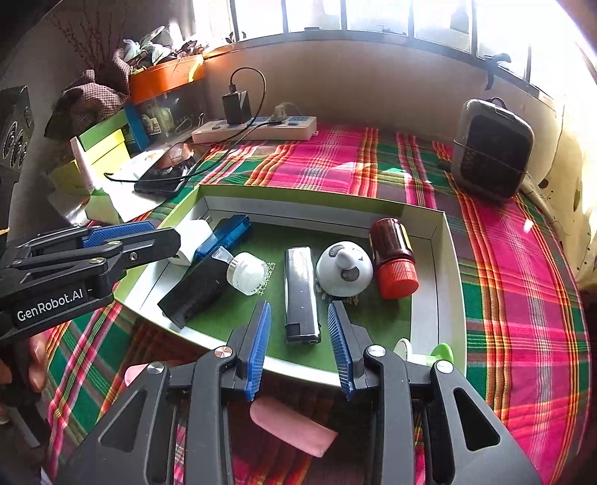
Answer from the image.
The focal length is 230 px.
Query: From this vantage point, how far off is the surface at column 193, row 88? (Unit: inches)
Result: 18.0
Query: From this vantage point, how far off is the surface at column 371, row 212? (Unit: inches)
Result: 7.4
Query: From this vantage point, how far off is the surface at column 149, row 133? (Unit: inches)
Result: 18.4
